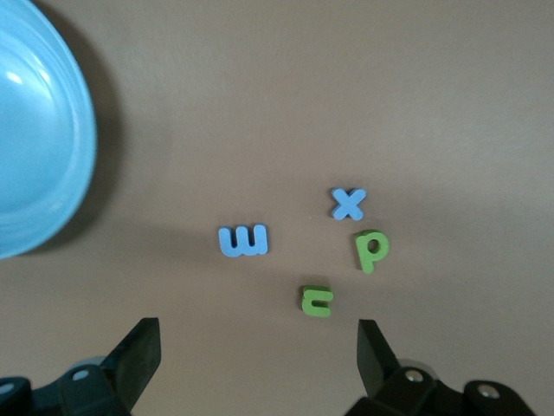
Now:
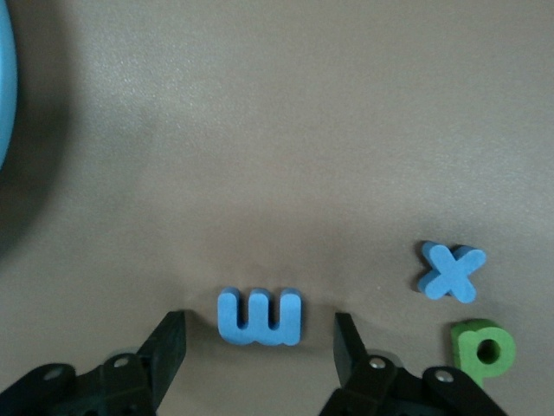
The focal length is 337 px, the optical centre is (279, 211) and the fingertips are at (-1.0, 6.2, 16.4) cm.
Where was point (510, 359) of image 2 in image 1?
[386, 249]
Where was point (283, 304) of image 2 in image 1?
[255, 232]
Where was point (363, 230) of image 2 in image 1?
[297, 185]
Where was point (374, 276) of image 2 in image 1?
[306, 211]
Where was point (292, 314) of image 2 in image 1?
[261, 236]
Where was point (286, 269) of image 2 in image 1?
[255, 212]
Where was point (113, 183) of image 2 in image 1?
[151, 173]
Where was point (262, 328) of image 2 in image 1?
[245, 246]
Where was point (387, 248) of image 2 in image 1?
[311, 194]
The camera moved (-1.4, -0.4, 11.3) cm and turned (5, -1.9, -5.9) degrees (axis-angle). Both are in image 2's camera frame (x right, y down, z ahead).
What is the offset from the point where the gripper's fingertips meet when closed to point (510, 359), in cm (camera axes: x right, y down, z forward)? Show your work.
In image 1: (386, 249)
Lens distortion: small
Corrected for the turn = (386, 249) rotated by (-5, 1.9, 5.9) degrees = (394, 291)
Shift in x = 394 - 510 = -116 px
Pixels from centre = 394 - 279 = 115 px
Depth = (focal length * move right - pixels from centre * move ahead) / shift = (337 * (-1.4) - 115 * 11.3) / (-116) = (-471.8 - 1299.5) / (-116) = -1771.3 / (-116) = 15.3 cm
Right of the camera = (x - centre x) * depth / focal length = (510 - 279) * 15.3 / 337 = 10.5 cm
Down from the camera = (y - centre y) * depth / focal length = (359 - 211) * 15.3 / 337 = 6.7 cm
From the fingertips = (right, down, depth) - fingertips = (10.5, 6.7, 15.3) - (-1.0, 6.2, 16.4) = (11.5, 0.5, -1.1) cm
Would the fingertips close on that exact spot? no
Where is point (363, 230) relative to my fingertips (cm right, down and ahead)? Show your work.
In image 1: (297, 185)
Lens distortion: small
Corrected for the turn = (297, 185) rotated by (-5, 1.9, 5.9) degrees = (309, 217)
Shift in x = 309 - 363 = -54 px
Pixels from centre = 309 - 279 = 30 px
Depth = (focal length * move right - pixels from centre * move ahead) / shift = (337 * (-1.4) - 30 * 11.3) / (-54) = (-471.8 - 339) / (-54) = -810.8 / (-54) = 15.0 cm
Right of the camera = (x - centre x) * depth / focal length = (363 - 279) * 15.0 / 337 = 3.7 cm
Down from the camera = (y - centre y) * depth / focal length = (230 - 211) * 15.0 / 337 = 0.8 cm
From the fingertips = (right, down, depth) - fingertips = (3.7, 0.8, 15.0) - (-1.0, 6.2, 16.4) = (4.7, -5.4, -1.4) cm
Would the fingertips close on that exact spot? no
